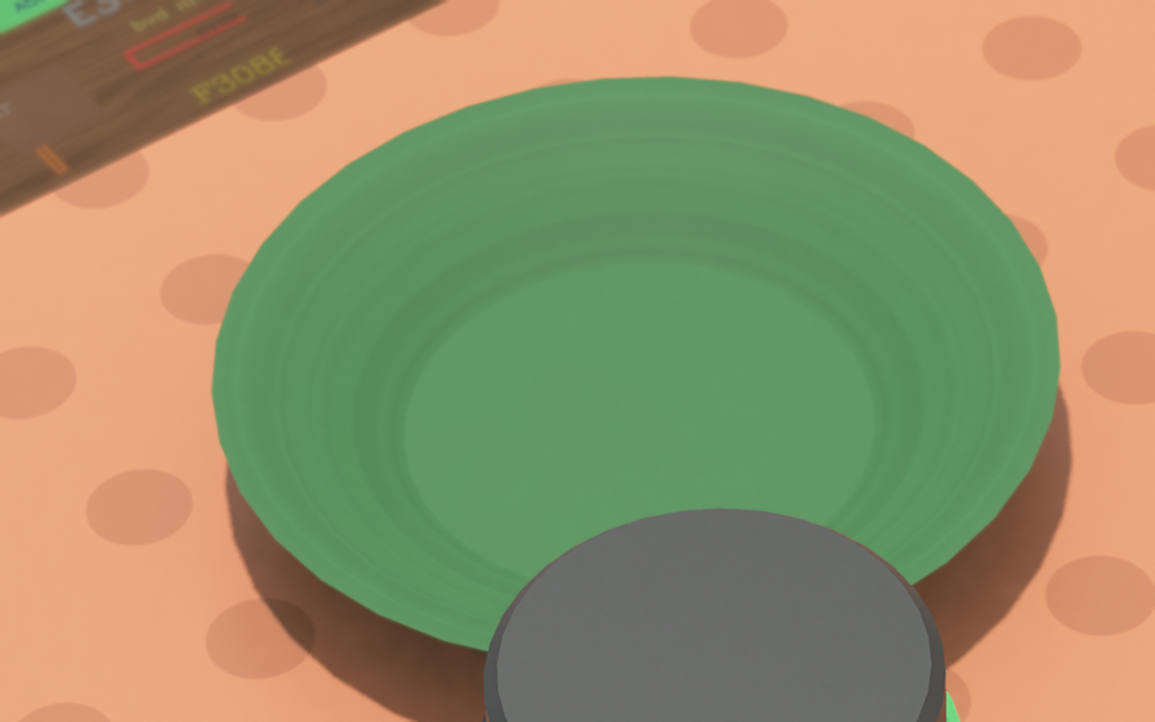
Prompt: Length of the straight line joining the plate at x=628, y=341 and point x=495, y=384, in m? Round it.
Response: The actual distance between the plate at x=628, y=341 and point x=495, y=384 is close to 0.03 m.

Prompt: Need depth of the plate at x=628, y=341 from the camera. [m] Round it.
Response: The distance from the camera to the plate at x=628, y=341 is 0.97 m.

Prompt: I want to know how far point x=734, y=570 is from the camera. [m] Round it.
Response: Point x=734, y=570 has a depth from the camera of 0.74 m.

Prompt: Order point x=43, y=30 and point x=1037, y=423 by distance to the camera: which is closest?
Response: Checking point x=43, y=30 against point x=1037, y=423, the one with less depth is point x=1037, y=423.

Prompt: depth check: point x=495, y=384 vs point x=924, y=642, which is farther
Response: Looking at point x=495, y=384 and point x=924, y=642, the one further back is point x=495, y=384.

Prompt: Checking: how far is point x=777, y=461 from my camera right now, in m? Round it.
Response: The depth of point x=777, y=461 is 0.95 m.

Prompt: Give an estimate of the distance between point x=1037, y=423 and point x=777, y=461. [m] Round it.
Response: As the crow flies, point x=1037, y=423 to point x=777, y=461 is 0.05 m.

